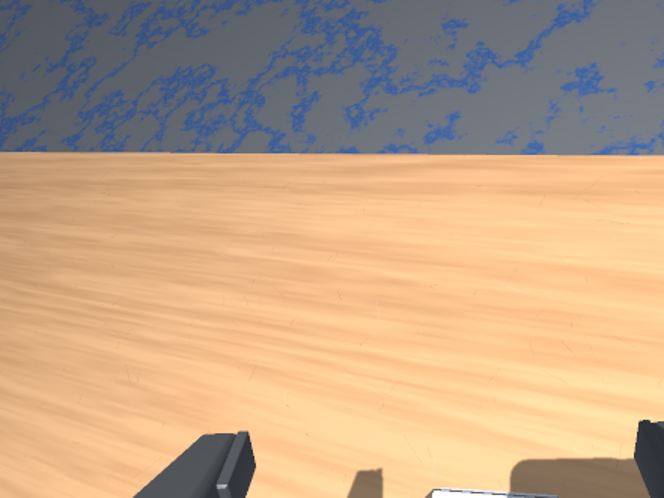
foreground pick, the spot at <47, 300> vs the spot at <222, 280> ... The spot at <222, 280>
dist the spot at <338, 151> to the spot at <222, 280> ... 1.12 m
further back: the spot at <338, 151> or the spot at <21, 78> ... The spot at <21, 78>
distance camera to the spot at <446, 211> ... 0.34 m
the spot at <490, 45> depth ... 1.44 m
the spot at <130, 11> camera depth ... 2.52 m
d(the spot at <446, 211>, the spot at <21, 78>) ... 2.66 m
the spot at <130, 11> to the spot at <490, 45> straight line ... 1.62 m
